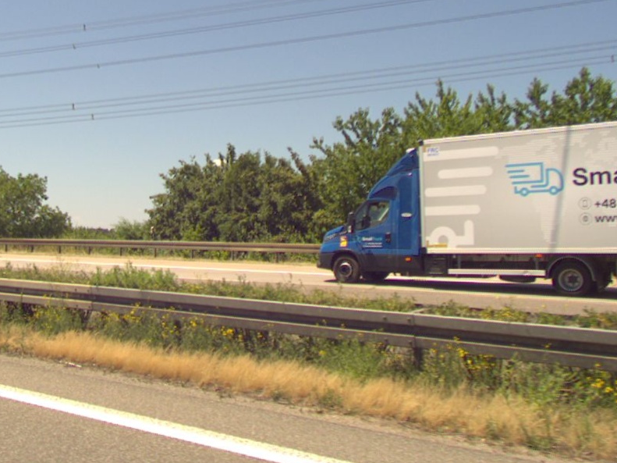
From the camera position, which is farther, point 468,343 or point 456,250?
point 456,250

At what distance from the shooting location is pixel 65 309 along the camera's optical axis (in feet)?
30.0

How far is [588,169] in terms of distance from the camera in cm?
1736

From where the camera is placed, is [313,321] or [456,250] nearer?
[313,321]

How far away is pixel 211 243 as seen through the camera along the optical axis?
114ft

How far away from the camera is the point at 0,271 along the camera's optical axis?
1054cm

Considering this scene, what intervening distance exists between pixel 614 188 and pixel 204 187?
21184 millimetres

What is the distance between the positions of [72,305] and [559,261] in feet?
40.3

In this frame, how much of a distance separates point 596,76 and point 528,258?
52.7 ft

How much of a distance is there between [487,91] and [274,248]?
464 inches

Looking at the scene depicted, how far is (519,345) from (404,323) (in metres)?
0.98

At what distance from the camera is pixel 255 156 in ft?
122

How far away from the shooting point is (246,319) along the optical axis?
26.2 feet

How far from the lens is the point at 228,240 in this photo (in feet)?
111

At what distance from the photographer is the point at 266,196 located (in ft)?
111

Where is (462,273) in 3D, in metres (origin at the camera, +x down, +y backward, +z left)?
(0.92, -18.96, -3.35)

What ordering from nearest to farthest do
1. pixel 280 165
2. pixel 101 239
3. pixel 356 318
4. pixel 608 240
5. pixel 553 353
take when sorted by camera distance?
pixel 553 353 → pixel 356 318 → pixel 608 240 → pixel 280 165 → pixel 101 239

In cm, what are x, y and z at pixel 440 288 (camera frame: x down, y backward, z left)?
(129, -1956, -295)

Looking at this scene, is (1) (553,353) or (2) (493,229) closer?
(1) (553,353)

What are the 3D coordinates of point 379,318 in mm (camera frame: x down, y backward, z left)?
(749, -7286, -587)

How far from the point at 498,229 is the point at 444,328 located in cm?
1169

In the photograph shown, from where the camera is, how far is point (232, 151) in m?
35.8

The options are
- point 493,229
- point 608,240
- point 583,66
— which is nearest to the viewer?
point 608,240
